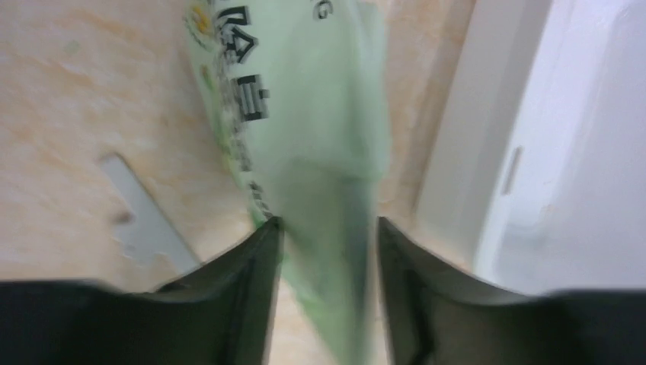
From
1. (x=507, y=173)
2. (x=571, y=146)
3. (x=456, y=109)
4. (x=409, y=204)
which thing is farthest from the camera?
(x=571, y=146)

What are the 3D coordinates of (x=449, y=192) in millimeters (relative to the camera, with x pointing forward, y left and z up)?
(324, -120, -9)

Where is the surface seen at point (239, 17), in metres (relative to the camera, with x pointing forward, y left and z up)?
(0.153, 0.042, 0.077)

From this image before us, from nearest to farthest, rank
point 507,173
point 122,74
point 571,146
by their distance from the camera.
point 507,173 → point 122,74 → point 571,146

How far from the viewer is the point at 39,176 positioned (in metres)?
0.277

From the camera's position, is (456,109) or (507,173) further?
(456,109)

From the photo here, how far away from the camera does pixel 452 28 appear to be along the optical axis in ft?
1.249

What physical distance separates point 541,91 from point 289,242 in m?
0.226

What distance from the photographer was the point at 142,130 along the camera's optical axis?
296 millimetres

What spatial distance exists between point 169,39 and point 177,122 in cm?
7.2

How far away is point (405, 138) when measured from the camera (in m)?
0.385

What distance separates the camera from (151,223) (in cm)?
30.8

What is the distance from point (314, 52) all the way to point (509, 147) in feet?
0.584

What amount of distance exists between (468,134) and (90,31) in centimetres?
34.7

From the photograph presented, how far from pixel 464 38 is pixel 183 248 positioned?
389 millimetres

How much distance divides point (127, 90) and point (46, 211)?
0.126m

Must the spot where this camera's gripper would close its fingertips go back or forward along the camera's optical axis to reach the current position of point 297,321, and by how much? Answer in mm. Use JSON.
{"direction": "back", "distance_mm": 103}

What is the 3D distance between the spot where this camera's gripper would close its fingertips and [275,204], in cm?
2.8

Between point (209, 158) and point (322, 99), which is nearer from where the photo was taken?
point (322, 99)

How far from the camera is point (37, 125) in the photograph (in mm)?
270

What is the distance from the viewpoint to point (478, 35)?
351 millimetres

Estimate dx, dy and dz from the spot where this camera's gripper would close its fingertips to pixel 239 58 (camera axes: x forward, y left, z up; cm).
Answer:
(0.6, 4.2, 7.8)

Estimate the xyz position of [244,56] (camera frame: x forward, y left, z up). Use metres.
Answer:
(0.154, 0.040, 0.059)

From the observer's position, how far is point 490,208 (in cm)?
25.0

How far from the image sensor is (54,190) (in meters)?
0.281

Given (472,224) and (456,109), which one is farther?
(456,109)

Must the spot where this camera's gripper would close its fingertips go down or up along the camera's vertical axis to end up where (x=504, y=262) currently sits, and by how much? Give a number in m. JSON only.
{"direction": "down", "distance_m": 0.096}
